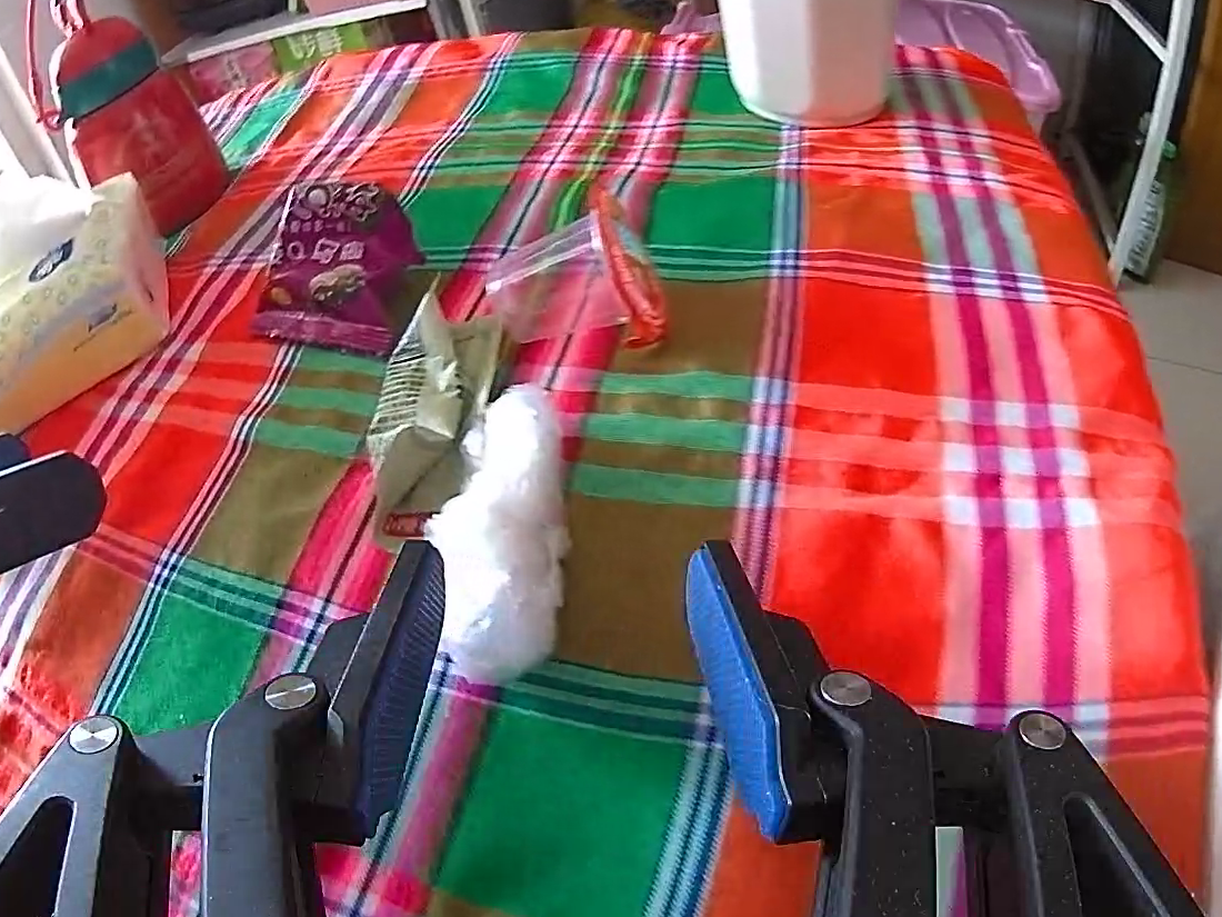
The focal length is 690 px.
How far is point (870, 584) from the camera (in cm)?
13.5
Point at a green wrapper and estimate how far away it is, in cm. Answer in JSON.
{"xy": [433, 387], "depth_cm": 18.7}
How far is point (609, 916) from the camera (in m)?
0.102
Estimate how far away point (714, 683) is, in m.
0.098
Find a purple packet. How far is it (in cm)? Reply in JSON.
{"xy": [330, 266], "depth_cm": 21.6}
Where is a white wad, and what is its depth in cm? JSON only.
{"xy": [502, 541], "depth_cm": 13.5}
